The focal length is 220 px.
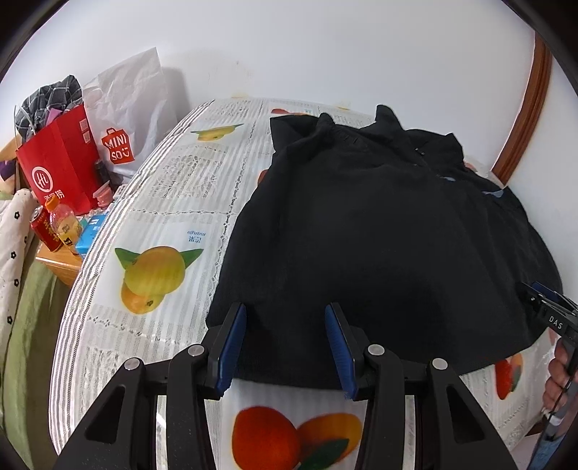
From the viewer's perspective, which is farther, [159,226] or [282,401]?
[159,226]

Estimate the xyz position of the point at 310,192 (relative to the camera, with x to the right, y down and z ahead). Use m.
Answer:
(0.021, -0.051, 0.188)

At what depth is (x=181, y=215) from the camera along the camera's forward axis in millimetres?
191

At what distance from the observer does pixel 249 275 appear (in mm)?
136

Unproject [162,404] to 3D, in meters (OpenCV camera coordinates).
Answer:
(-0.077, 0.096, 0.098)

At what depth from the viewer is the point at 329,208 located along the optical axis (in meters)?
0.178

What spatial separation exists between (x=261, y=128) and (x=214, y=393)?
34.7 centimetres

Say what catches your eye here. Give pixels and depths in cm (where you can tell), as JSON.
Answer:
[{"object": "red can", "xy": [45, 231]}, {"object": "drink bottle", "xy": [65, 225]}, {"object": "red paper bag", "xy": [58, 169]}, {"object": "black jacket", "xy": [379, 235], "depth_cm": 16.5}, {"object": "white cloth", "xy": [173, 188], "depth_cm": 21.3}, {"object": "white shopping bag", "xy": [126, 108], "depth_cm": 30.0}]

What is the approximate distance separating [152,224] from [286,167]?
137 millimetres

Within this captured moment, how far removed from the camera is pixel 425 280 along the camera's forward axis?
148 millimetres

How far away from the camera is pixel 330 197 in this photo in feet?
0.608

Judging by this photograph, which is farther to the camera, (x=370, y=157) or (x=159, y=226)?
(x=370, y=157)

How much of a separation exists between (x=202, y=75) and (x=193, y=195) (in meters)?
0.398

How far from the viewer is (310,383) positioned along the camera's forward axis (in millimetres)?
118

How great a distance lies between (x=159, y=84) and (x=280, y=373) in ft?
1.820

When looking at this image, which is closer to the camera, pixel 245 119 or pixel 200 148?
pixel 200 148

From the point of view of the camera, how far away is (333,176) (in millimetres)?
203

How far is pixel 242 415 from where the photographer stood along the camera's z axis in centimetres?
10.4
